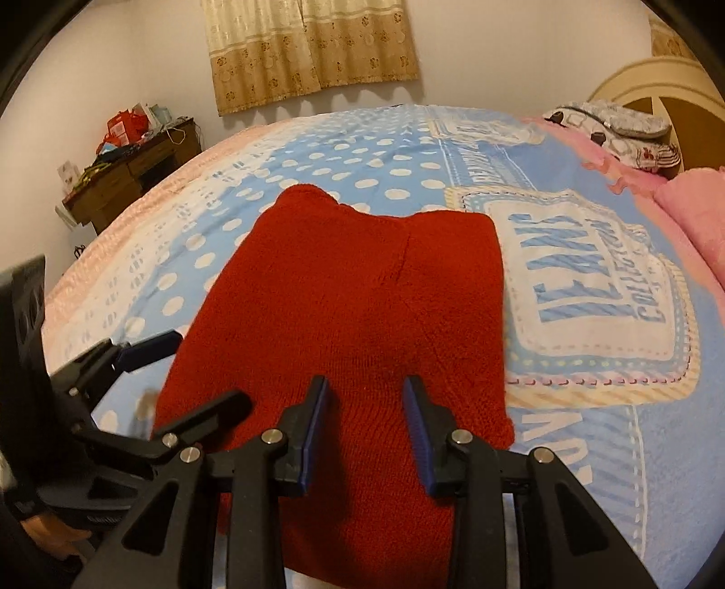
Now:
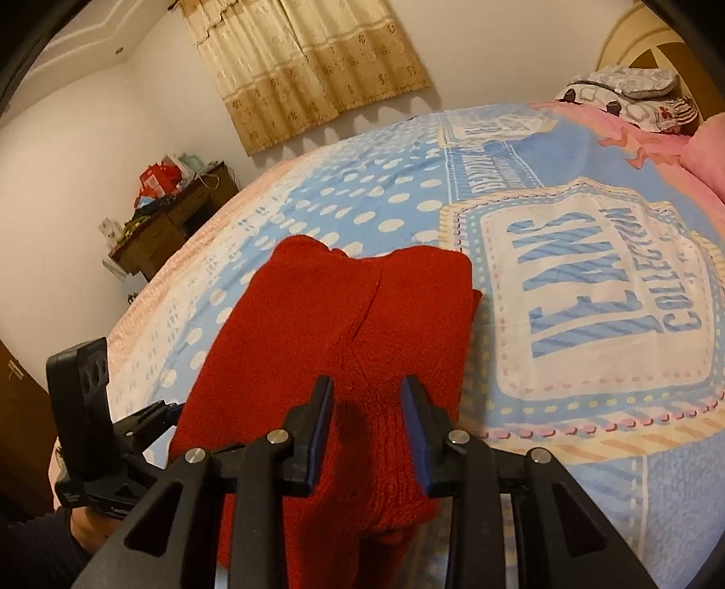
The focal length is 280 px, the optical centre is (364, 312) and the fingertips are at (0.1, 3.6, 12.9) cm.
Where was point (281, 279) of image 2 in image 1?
[291, 224]
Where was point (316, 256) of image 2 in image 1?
[330, 206]
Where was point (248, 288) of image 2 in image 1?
[252, 230]
